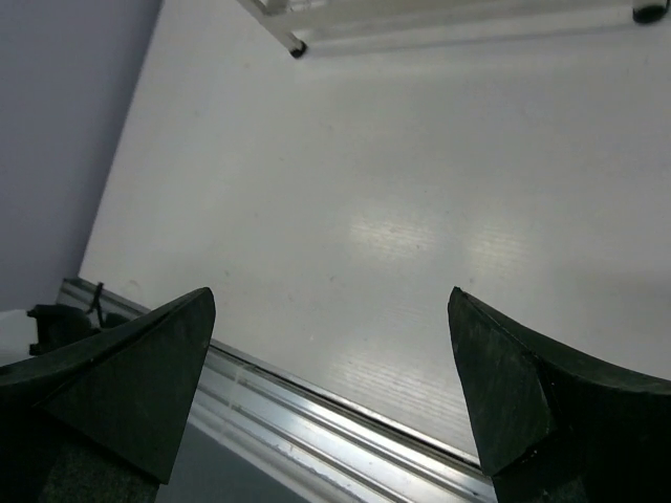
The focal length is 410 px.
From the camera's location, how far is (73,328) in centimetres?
49.8

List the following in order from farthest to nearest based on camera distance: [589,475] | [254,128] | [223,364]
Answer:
[254,128] → [223,364] → [589,475]

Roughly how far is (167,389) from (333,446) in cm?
32.4

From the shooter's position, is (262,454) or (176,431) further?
(262,454)

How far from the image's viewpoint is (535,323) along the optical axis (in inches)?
12.71

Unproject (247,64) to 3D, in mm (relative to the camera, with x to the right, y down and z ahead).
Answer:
(-141, -271, 600)

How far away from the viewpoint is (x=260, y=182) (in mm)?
531

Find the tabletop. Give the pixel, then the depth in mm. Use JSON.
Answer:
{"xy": [419, 210], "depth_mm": 399}

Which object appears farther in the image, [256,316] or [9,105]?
[9,105]

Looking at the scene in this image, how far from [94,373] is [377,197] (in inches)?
14.43

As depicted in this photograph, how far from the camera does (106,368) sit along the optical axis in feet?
0.28

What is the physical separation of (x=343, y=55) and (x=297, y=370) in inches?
14.72

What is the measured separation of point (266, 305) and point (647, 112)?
40.2 cm

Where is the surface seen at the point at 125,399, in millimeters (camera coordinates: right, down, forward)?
(-49, 34, 91)

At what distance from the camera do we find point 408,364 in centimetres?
37.3

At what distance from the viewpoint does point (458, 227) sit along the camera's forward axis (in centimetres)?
37.4

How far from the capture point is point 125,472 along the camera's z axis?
0.09 m

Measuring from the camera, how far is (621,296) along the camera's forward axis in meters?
0.30
